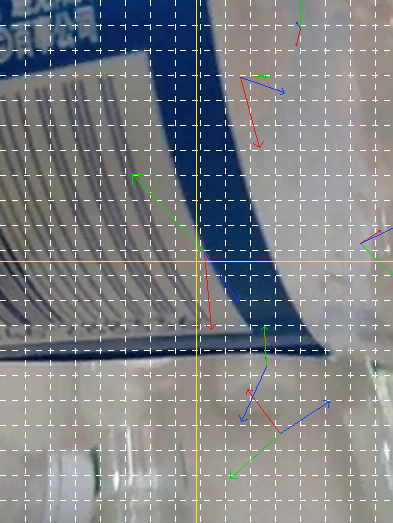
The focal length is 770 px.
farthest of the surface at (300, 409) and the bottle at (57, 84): The surface at (300, 409).
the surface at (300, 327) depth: 0.06 m.
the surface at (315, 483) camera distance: 0.38 m.
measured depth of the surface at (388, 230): 0.06 m.
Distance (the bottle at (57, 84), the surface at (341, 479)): 0.36 m.
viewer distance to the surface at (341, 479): 0.39 m.
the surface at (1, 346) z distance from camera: 0.07 m.
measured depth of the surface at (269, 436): 0.39 m.
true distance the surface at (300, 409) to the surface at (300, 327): 0.35 m.
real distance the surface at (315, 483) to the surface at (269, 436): 0.03 m.
